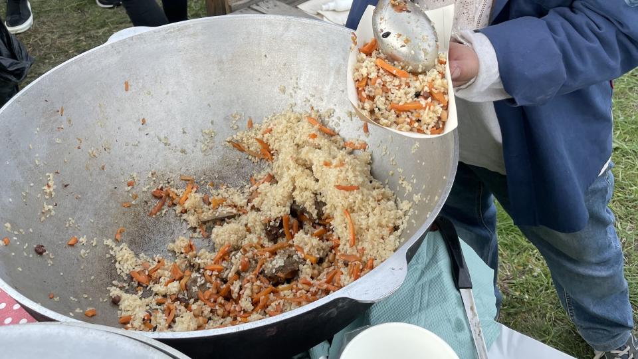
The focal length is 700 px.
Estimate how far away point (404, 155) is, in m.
1.066
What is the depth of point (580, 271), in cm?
121.3
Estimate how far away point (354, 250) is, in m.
0.993
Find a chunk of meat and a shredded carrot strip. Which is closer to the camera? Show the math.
Chunk of meat: pixel (284, 270), depth ≈ 99.6 cm
Shredded carrot strip: pixel (411, 106), depth ≈ 88.4 cm
Depths: 88.4 < 99.6
Closer to the camera: shredded carrot strip
